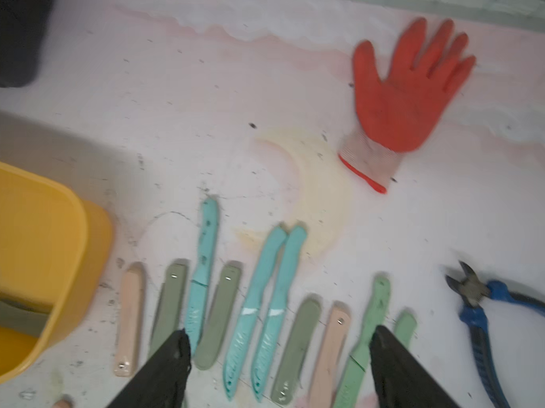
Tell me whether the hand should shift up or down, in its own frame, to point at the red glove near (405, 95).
The gripper should go up.
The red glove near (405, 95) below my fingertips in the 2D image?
No.
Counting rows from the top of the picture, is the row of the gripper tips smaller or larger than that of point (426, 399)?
The row number is smaller for the gripper tips.
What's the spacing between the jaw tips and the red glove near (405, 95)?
Distance from the fingertips to the red glove near (405, 95): 31.9 centimetres.
